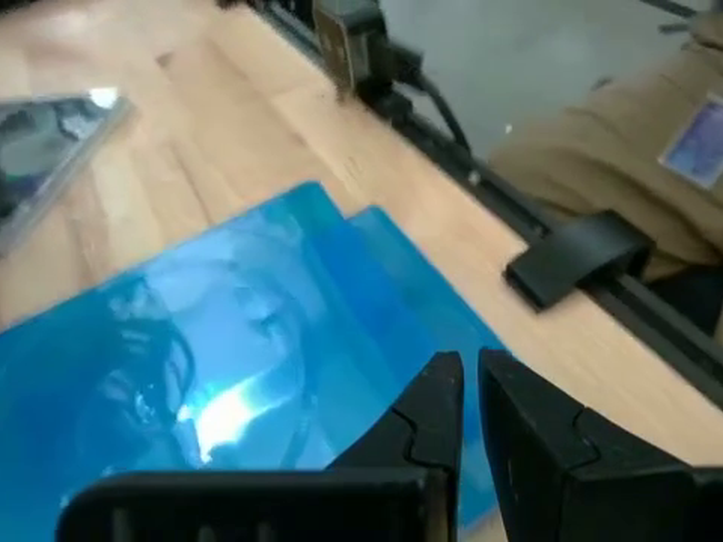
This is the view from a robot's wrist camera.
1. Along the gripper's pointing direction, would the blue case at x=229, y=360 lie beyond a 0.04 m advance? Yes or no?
yes
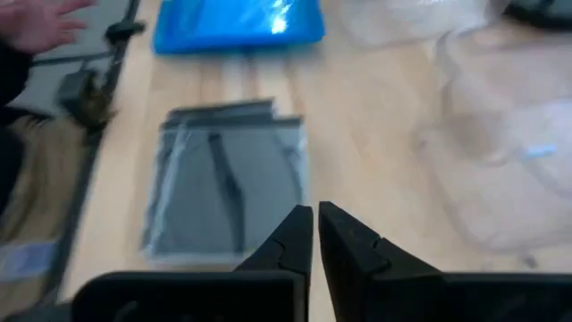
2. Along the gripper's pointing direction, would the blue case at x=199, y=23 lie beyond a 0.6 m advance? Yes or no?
no
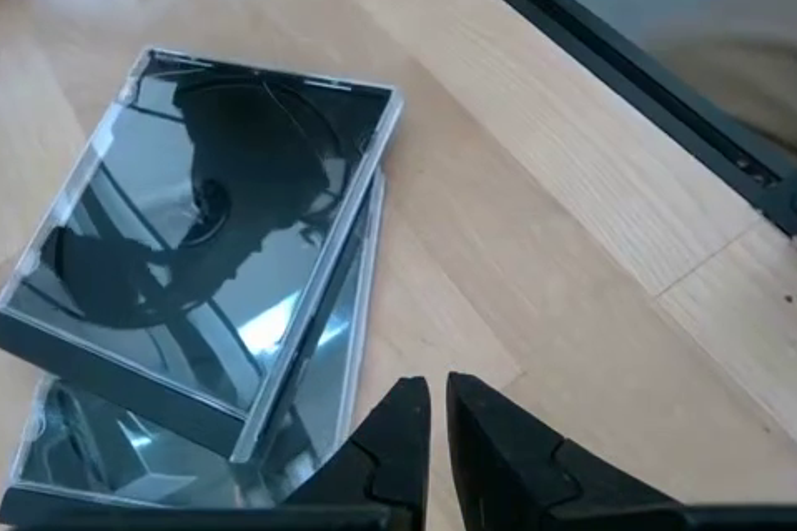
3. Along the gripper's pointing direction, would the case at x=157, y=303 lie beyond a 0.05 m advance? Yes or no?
yes
